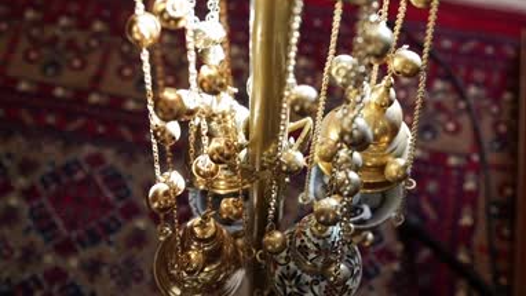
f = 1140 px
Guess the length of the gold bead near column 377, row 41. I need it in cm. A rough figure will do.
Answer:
3 cm
